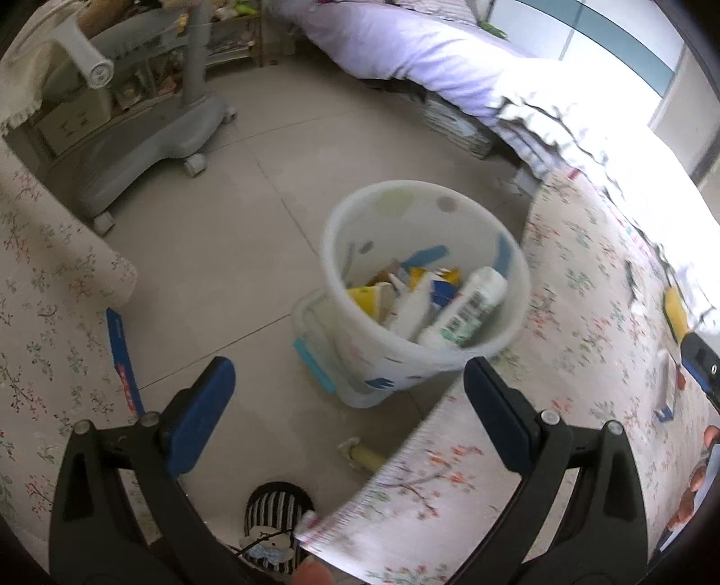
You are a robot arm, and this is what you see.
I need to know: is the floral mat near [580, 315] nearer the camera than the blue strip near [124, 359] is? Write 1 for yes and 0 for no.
1
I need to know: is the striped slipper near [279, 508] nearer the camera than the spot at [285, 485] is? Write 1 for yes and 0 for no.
1
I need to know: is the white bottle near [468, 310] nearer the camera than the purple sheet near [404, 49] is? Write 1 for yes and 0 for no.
1
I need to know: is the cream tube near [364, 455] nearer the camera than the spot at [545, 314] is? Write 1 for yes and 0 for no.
0
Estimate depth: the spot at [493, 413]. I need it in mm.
78 mm
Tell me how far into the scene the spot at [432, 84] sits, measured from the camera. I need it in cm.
59.0 cm
